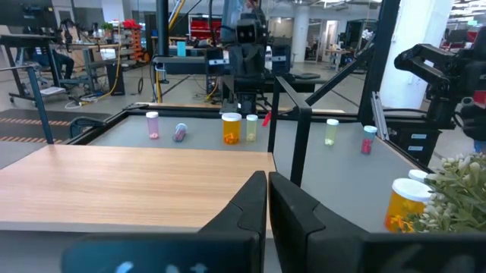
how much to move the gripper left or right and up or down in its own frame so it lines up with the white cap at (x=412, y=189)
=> right 20.1 centimetres, down 11.1 centimetres
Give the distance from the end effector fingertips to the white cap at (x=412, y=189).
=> 28.6 centimetres
